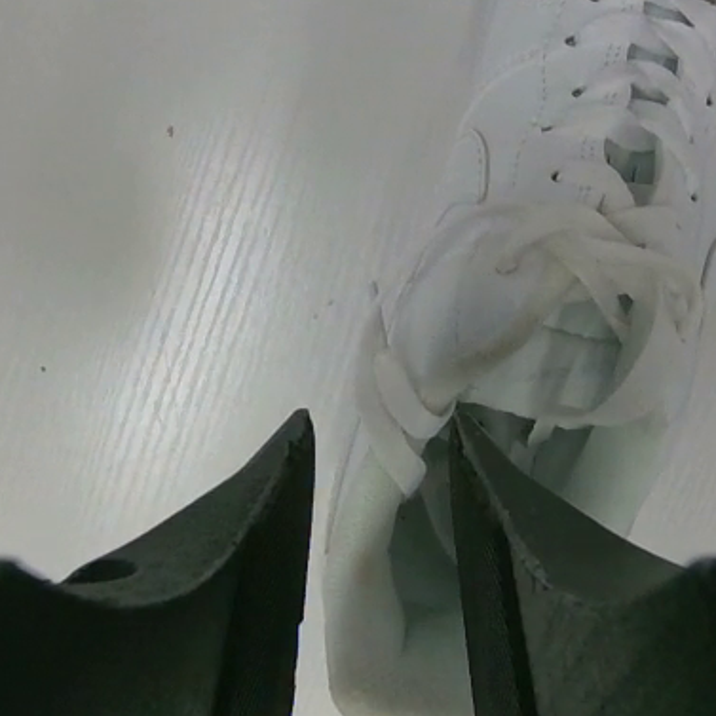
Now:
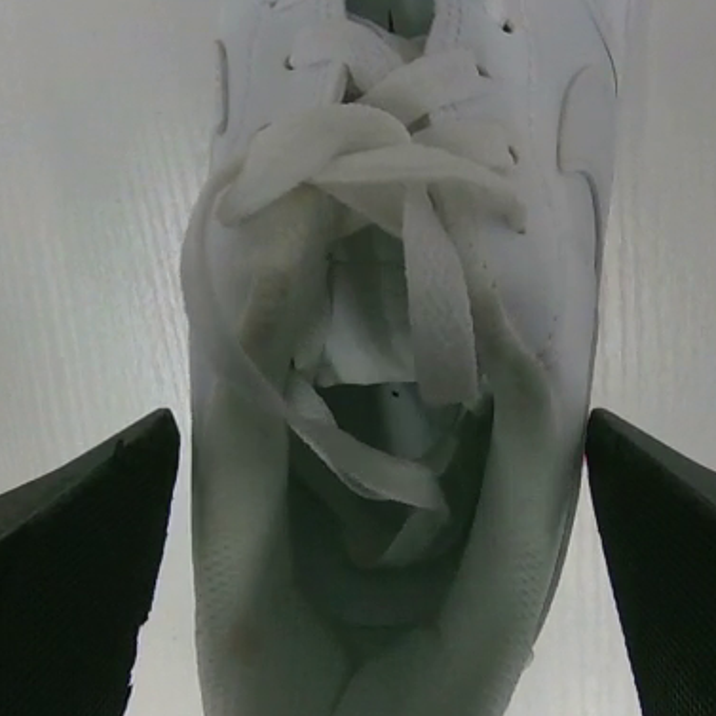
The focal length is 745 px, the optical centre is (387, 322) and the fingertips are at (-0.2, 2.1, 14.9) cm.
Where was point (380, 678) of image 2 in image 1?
[427, 636]
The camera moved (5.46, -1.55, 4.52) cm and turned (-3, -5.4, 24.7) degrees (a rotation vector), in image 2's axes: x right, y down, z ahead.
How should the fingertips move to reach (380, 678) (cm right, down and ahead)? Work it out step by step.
Match in image 1: (427, 636)
Lens distortion: small
Corrected for the turn = (427, 636) rotated by (3, 5.4, -24.7) degrees = (614, 537)
Disparity in x = 614 − 380 = 234 px
Pixels from centre = 614 − 387 = 227 px
Depth = (focal length × move right − pixels from centre × move ahead) / disparity = (745 × 5.46 − 227 × 4.52) / 234 = (4067.7 − 1026.04) / 234 = 3041.66 / 234 = 13.0 cm
Right of the camera = (x − centre x) × depth / focal length = (380 − 387) × 13.0 / 745 = -0.1 cm
Down from the camera = (y − centre y) × depth / focal length = (678 − 322) × 13.0 / 745 = 6.2 cm
From the fingertips = (right, down, depth) − fingertips = (-0.1, 6.2, 13.0) − (-0.2, 2.1, 14.9) = (0.1, 4.1, -1.9) cm
Would the fingertips close on that exact spot? maybe
